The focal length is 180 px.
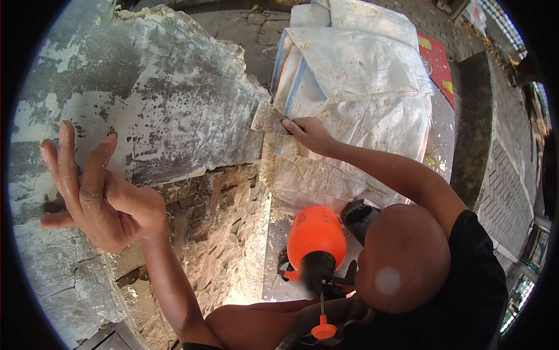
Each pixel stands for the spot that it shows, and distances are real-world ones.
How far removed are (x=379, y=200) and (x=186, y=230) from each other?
1.699ft

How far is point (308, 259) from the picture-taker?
0.321 metres

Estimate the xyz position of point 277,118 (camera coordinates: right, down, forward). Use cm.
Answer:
(-1.3, -13.2, 39.9)

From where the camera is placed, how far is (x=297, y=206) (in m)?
0.552

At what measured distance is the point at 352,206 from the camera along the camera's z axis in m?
0.503

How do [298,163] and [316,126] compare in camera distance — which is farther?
[298,163]

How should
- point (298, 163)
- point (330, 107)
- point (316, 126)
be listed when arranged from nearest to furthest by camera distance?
point (316, 126) < point (330, 107) < point (298, 163)

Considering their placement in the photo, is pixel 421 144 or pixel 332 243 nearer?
pixel 332 243

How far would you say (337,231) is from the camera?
0.382 m

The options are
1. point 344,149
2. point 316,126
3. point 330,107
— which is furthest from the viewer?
point 330,107

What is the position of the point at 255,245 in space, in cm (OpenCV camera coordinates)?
(-21.0, 53.7, 129.0)

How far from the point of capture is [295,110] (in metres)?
0.451

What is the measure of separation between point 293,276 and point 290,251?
0.321 feet

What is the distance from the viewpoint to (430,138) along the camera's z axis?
0.444 meters

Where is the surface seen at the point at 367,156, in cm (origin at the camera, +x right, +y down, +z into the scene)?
(16.6, -3.6, 32.3)

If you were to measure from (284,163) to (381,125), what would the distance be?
30.7 cm

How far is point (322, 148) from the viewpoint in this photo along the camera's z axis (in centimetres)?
39.3

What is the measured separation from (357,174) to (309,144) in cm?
20.4

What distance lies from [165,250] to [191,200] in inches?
6.44

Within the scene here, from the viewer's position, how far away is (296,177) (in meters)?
0.535

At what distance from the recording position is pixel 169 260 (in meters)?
0.177

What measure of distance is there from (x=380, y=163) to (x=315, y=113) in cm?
24.4

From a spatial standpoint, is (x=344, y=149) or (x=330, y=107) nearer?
(x=344, y=149)
